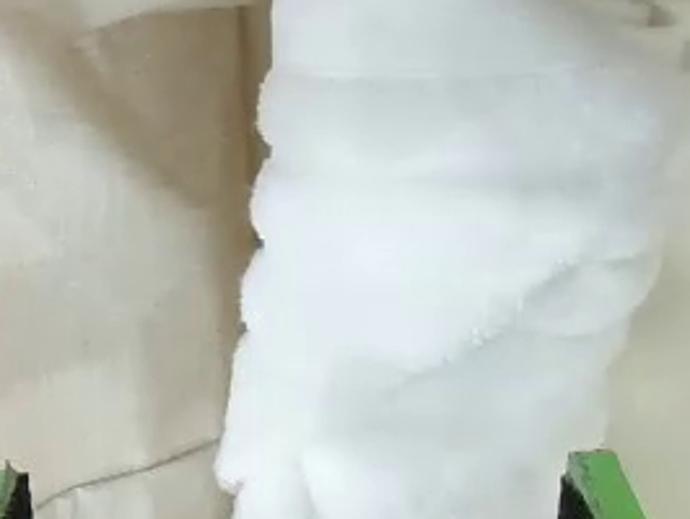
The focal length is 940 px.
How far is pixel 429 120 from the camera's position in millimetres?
151

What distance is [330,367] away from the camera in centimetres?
17.2

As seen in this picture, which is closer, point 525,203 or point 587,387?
point 525,203

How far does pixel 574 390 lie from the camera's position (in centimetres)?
17.4

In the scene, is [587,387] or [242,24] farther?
[242,24]

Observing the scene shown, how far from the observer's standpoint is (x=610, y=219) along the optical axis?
155 millimetres

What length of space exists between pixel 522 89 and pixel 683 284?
0.295 ft

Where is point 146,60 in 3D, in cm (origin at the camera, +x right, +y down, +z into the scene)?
(-4.4, -4.5, 20.5)

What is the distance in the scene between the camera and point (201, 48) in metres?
0.22

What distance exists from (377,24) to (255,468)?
96 millimetres

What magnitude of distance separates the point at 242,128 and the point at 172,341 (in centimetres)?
5.7

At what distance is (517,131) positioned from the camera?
149mm

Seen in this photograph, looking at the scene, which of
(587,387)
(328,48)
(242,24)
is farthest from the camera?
(242,24)

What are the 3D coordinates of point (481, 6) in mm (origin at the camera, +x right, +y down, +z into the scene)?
(21, -39, 140)

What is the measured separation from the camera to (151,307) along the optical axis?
224 millimetres

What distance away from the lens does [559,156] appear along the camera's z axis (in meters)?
0.15

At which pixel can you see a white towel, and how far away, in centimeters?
(442, 338), 16.6 centimeters

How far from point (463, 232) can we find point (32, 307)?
9.4cm
